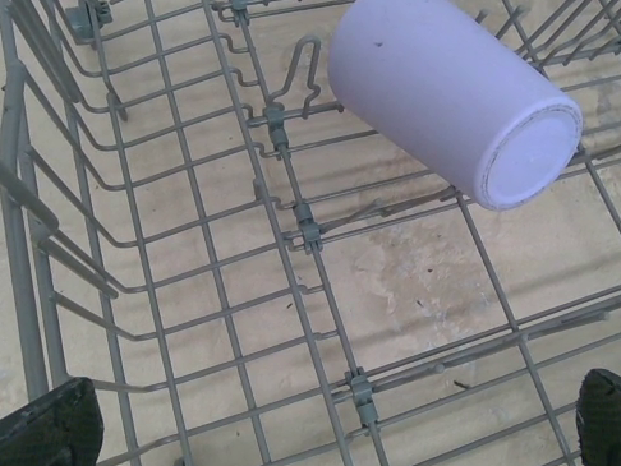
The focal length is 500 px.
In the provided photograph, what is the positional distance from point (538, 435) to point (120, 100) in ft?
1.26

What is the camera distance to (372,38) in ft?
0.86

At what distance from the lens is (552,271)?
366 millimetres

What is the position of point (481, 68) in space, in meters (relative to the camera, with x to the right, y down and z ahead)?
(0.077, -0.074, 0.220)

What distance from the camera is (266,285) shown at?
0.34 metres

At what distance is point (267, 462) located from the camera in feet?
0.91

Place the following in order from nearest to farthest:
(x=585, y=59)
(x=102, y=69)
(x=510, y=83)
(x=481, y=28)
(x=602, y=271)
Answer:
(x=510, y=83), (x=481, y=28), (x=102, y=69), (x=602, y=271), (x=585, y=59)

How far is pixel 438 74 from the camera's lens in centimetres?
23.0

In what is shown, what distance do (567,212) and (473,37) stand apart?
209 mm

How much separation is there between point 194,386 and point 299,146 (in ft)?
0.57

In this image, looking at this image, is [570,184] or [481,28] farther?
[570,184]

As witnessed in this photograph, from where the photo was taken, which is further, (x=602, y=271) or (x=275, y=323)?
(x=602, y=271)

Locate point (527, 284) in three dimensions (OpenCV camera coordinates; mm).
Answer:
(160, 38, 361)

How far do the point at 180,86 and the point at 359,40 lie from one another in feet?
0.44

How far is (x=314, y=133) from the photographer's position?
0.39 metres

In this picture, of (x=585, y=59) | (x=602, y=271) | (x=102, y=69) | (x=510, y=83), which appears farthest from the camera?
(x=585, y=59)

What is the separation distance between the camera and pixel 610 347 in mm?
350

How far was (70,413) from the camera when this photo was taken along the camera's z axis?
8.9 cm

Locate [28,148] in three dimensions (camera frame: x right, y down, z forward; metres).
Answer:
(-0.104, -0.031, 0.187)

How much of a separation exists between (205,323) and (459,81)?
0.22 metres

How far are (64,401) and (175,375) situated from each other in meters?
0.24

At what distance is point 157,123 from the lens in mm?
378

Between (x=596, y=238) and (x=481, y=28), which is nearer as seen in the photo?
(x=481, y=28)
